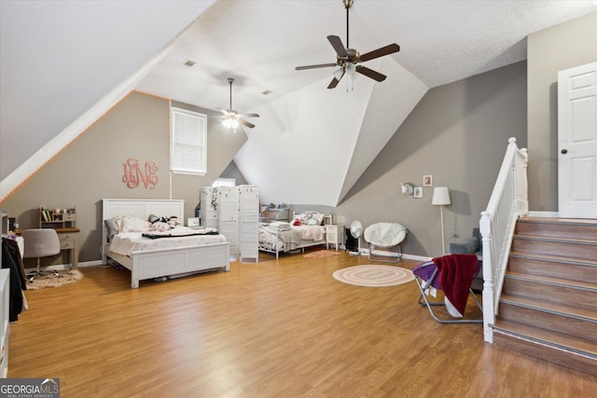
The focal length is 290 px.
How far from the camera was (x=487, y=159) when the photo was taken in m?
5.35

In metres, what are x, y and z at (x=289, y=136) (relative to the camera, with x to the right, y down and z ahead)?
(-0.23, -1.59, 7.29)

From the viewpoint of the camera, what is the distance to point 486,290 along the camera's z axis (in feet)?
8.95

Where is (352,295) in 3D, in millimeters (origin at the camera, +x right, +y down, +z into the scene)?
(753, 1361, 4012)

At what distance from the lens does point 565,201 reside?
3789mm

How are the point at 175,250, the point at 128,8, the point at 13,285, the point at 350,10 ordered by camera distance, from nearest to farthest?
the point at 128,8 < the point at 13,285 < the point at 350,10 < the point at 175,250

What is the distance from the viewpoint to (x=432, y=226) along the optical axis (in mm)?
6074

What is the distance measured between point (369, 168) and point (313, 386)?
573 cm

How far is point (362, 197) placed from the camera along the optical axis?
731 cm

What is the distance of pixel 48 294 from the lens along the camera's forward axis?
13.3 feet

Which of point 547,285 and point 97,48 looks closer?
point 97,48

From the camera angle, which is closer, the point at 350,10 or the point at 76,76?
the point at 76,76

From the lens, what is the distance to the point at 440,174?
5957 mm

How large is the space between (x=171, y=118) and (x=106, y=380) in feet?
19.4

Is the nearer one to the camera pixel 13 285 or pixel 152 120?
pixel 13 285

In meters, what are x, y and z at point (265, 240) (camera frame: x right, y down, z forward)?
(-0.82, 1.01, 7.06)

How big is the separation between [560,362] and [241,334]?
2.75 metres

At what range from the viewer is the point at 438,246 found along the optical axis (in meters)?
5.96

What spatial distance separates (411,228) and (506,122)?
2678mm

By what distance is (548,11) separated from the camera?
361cm

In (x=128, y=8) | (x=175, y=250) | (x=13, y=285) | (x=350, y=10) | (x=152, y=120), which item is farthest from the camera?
(x=152, y=120)

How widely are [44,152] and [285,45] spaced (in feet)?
12.0

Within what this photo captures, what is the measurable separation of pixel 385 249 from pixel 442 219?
152 centimetres
